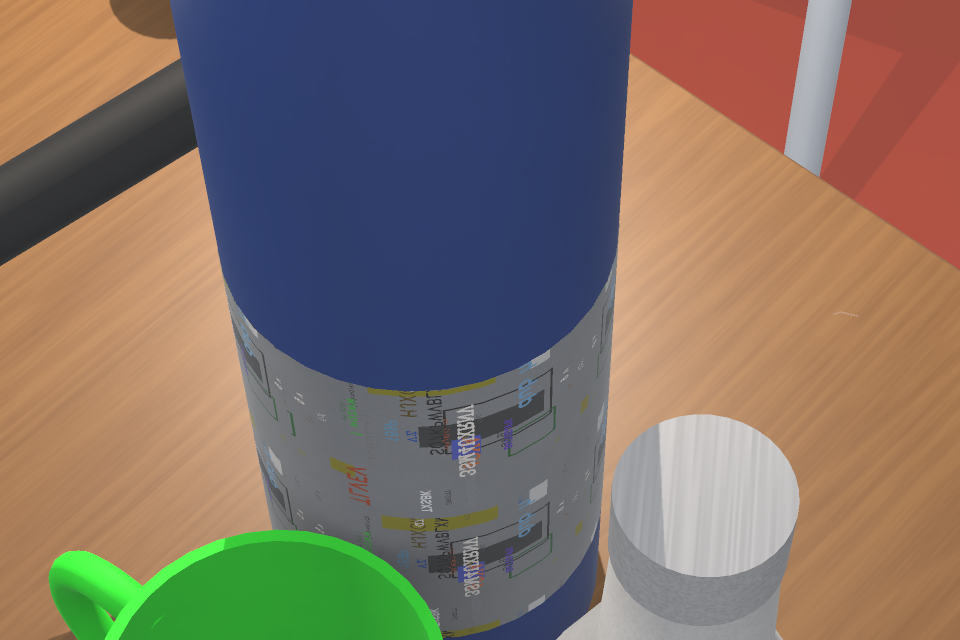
### Give me the direct distance from pixel x=283, y=393 to pixel x=845, y=250. Answer in inches. A rough figure will do.
10

### what depth is pixel x=845, y=250 at
Answer in inches. A rough figure will do.
26

### I want to know how far pixel x=133, y=106 is from pixel x=335, y=146. Answer in inches. A rough figure will do.
7

### Okay, pixel x=283, y=393 versus pixel x=133, y=106: which one's closer to the camera?
pixel x=283, y=393

